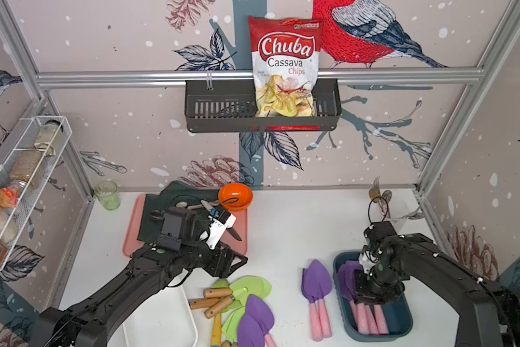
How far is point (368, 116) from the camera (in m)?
1.095
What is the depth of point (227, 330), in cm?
88.8
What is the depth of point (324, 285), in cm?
97.3
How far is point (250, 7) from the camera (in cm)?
85.1
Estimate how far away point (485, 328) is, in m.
0.468
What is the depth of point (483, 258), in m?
0.980
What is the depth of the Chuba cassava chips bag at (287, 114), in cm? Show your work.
Endpoints: (259, 114), (315, 114)
Real size ≈ 14.2 cm
Apparent size = 315 - 259 = 56 px
Focal length ≈ 350 px
Depth = focal length × real size / apparent size = 350 × 14.2 / 56 = 88.8 cm
